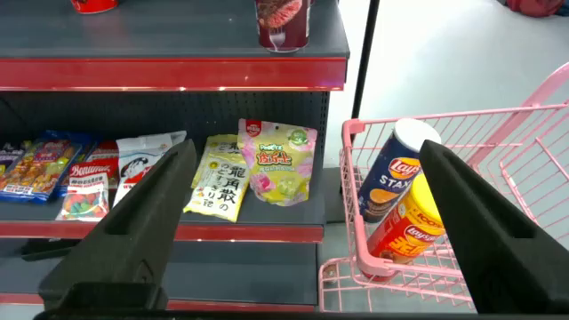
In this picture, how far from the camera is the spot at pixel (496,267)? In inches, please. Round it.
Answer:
Approximately 3 inches
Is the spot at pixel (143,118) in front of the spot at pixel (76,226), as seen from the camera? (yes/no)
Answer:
No
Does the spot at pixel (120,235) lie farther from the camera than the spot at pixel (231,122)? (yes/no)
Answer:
No
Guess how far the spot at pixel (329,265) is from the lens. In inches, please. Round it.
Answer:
Approximately 40 inches
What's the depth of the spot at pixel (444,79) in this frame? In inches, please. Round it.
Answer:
Approximately 79 inches
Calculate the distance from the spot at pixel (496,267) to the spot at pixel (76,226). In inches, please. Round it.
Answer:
Approximately 33 inches
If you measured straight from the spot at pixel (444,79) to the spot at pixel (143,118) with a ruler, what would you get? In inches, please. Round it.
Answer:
Approximately 76 inches
